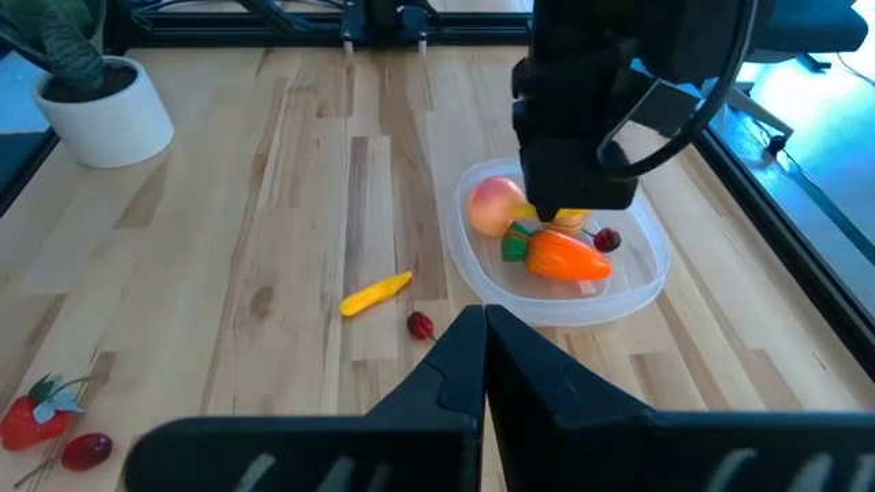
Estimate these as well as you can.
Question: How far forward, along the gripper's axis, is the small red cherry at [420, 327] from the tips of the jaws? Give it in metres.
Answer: Roughly 0.20 m.

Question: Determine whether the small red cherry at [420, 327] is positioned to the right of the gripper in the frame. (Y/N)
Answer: N

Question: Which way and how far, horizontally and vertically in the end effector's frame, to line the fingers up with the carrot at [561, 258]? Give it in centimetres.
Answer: In gripper coordinates, pointing the fingers straight at the carrot at [561, 258] calls for a shift of 8 cm to the right and 8 cm down.

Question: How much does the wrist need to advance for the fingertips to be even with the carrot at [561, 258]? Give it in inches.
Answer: Approximately 10 in.

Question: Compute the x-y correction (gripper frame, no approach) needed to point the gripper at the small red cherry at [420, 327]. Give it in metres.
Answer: It's 0.03 m to the left and 0.12 m down.

